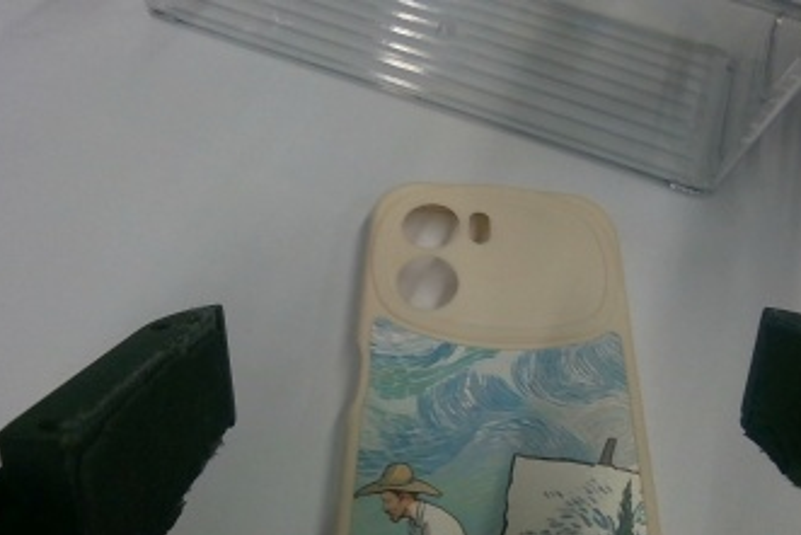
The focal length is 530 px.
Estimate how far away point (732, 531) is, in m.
0.143
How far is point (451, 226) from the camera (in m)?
0.174
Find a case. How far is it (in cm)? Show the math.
Pixel: (497, 400)
Endpoints: (359, 382), (637, 382)
Size in the image = 637 − 359 = 278 px
Physical size ≈ 7.8 cm
Depth = focal length × physical size / size in the image = 530 × 7.8 / 278 = 14.9 cm
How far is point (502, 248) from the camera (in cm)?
16.8
